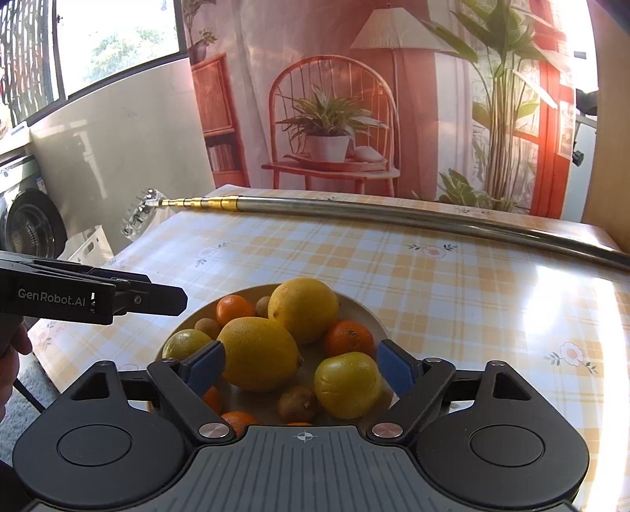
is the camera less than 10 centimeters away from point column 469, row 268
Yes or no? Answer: No
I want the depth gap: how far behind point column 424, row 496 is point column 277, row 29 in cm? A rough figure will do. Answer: 61
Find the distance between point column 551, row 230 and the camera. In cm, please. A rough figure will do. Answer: 37
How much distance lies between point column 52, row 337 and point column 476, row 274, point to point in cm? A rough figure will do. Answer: 57
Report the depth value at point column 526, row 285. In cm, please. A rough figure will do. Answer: 27
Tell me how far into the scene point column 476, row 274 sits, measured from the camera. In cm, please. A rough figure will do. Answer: 31
